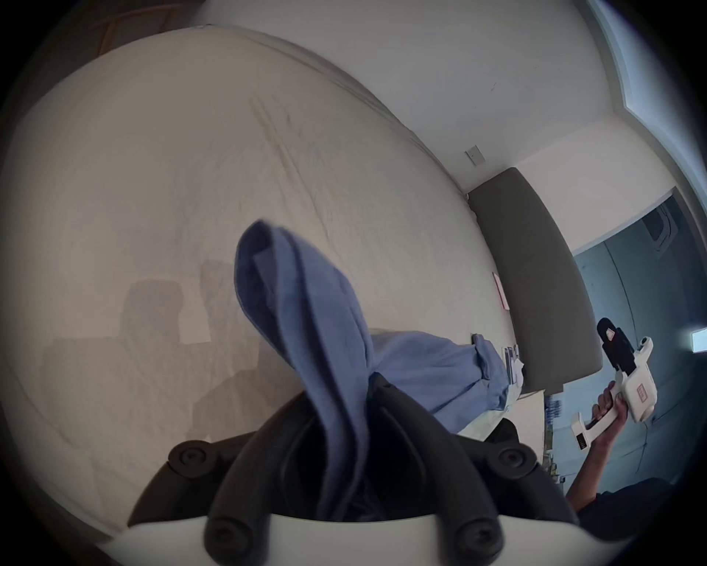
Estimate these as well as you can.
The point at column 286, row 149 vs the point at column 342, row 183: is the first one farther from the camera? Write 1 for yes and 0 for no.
0
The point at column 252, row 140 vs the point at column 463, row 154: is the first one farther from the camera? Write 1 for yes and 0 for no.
0
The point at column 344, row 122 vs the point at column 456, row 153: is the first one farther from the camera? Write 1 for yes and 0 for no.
0
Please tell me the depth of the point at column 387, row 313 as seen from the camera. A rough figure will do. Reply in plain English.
Seen from the camera, the point at column 387, row 313 lies at a depth of 27 centimetres.
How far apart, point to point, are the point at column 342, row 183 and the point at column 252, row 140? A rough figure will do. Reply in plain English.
From the point at column 342, row 183 to the point at column 252, row 140 it is 15 centimetres.
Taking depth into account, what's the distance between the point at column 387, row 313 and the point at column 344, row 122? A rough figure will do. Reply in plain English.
Measured in 3D, the distance from the point at column 387, row 313 to the point at column 344, row 122 is 49 centimetres.
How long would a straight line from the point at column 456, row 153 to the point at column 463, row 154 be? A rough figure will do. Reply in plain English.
As the crow flies, the point at column 456, row 153 to the point at column 463, row 154 is 7 centimetres.
